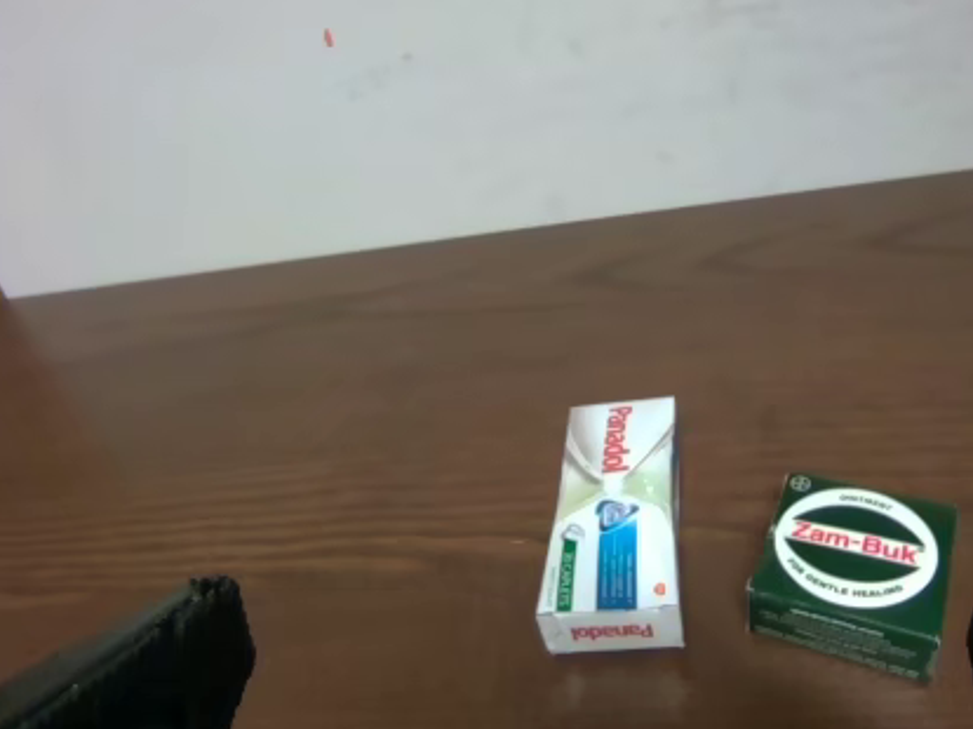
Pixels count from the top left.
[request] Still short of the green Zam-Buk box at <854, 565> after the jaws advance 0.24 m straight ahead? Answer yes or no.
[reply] No.
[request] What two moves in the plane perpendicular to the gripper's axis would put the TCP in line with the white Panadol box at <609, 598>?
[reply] Right 0.008 m / down 0.127 m.
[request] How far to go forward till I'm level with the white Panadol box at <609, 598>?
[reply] Approx. 0.130 m.
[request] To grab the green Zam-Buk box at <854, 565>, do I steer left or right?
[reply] Right.
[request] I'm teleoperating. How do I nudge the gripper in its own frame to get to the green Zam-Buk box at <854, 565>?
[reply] Right 0.093 m / down 0.114 m / forward 0.133 m.
